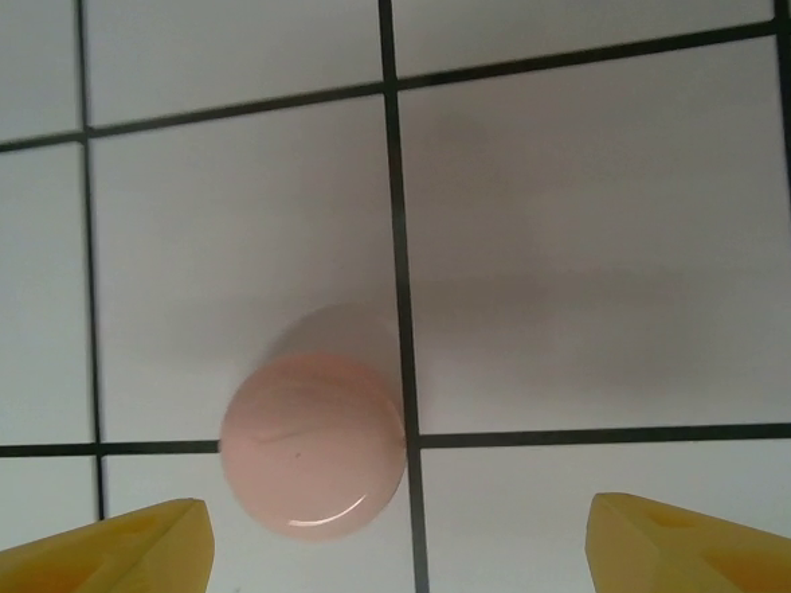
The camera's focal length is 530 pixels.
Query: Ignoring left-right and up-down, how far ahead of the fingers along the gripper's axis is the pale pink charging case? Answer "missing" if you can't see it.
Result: Close to 3.6 cm.
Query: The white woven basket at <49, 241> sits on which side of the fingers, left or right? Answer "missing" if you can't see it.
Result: missing
